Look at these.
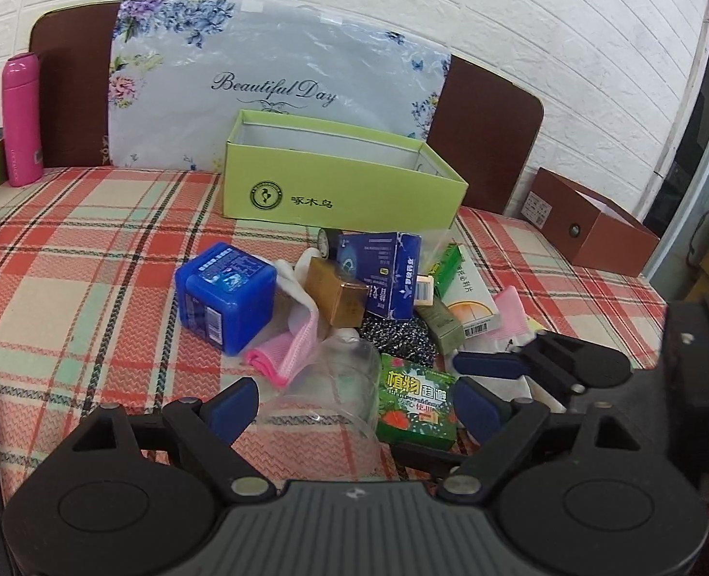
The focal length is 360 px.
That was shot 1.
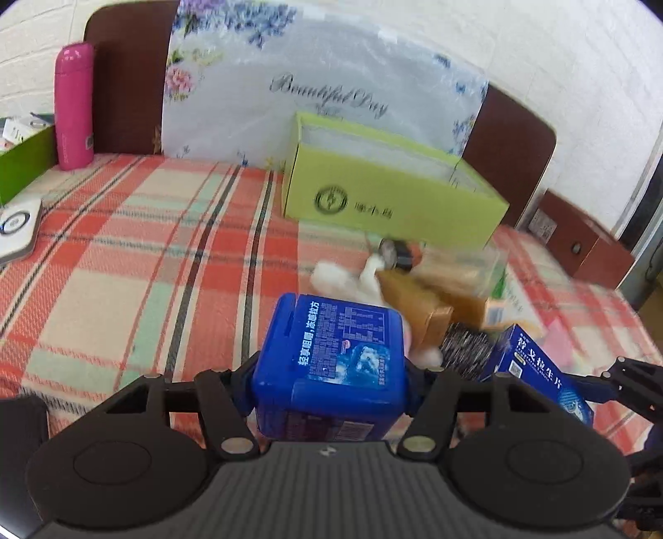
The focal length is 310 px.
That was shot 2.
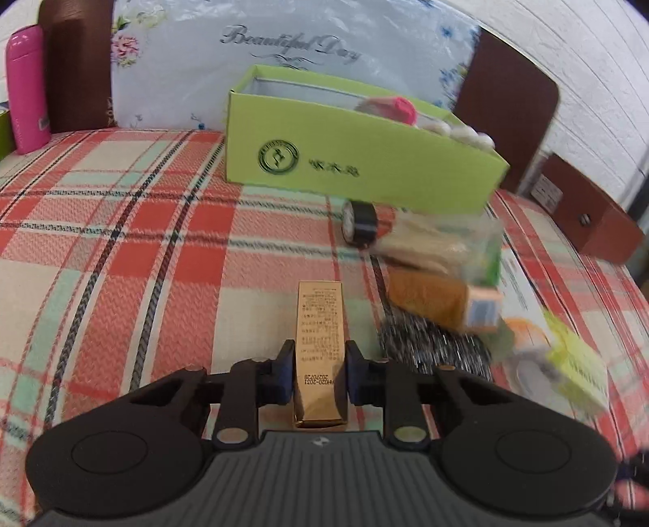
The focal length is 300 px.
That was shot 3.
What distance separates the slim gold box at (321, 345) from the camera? 0.131 metres
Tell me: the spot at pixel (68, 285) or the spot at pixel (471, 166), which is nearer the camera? The spot at pixel (68, 285)
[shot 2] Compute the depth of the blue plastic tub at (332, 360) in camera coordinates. 0.109 metres
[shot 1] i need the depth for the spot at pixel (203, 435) 0.076 metres
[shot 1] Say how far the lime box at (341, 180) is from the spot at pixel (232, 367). 0.230 metres
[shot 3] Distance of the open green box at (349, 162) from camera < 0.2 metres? No
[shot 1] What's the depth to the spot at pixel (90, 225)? 0.306 metres
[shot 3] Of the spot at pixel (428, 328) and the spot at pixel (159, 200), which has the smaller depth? The spot at pixel (428, 328)
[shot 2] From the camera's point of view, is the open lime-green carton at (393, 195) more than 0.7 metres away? No
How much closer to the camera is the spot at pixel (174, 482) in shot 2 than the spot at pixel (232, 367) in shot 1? 0.195 metres
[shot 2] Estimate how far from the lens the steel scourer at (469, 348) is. 0.216 metres
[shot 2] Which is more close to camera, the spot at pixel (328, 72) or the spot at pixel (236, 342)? The spot at pixel (236, 342)
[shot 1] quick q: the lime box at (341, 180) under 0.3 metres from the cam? No
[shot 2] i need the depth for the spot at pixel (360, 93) 0.385 metres
